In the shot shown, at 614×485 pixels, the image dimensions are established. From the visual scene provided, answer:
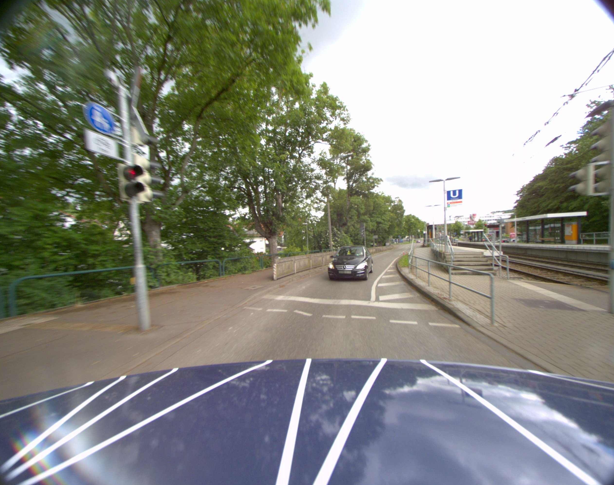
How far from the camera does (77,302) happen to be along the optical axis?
7062mm

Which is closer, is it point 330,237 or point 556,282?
point 556,282

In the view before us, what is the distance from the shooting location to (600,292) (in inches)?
251

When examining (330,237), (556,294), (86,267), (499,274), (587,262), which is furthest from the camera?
(330,237)

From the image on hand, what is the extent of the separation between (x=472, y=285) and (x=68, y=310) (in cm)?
1245

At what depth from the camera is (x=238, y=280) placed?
33.2ft

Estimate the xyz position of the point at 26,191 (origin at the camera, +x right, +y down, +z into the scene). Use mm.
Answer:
(-8878, -1604, 7169)

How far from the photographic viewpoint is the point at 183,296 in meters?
7.10

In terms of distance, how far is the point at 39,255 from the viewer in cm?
597

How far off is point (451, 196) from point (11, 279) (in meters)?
17.0

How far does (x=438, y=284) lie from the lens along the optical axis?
8.13 meters

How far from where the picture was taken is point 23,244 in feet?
18.2

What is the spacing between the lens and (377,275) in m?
12.1

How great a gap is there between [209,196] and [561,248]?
25607mm

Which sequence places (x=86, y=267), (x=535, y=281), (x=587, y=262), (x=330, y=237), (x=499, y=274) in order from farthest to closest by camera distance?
(x=330, y=237), (x=587, y=262), (x=499, y=274), (x=535, y=281), (x=86, y=267)

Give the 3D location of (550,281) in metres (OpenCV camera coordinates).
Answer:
(9.22, 1.49, 8.31)

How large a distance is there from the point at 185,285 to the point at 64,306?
3.16 m

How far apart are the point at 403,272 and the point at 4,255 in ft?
46.8

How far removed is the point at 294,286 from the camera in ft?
30.7

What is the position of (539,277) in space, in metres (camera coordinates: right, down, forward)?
(10.73, 1.61, 10.12)

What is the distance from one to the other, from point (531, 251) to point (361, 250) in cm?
2382

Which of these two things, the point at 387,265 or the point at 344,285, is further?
the point at 387,265

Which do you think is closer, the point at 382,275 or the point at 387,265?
the point at 382,275
